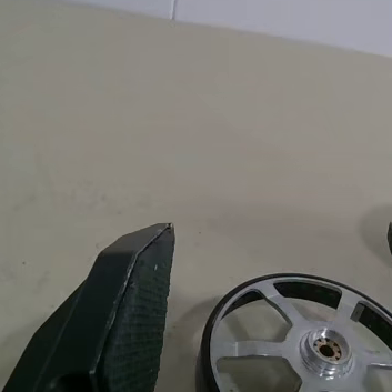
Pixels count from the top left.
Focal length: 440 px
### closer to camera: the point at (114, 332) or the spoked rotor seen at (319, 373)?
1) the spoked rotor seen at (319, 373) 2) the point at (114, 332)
2

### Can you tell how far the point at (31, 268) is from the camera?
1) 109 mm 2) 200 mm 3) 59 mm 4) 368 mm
2

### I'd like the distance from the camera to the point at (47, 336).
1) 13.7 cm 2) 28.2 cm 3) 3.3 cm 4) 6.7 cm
4

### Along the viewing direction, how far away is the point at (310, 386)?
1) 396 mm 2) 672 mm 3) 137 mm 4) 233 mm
3

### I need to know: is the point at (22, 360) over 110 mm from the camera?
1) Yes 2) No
2

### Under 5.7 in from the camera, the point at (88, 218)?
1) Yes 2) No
2

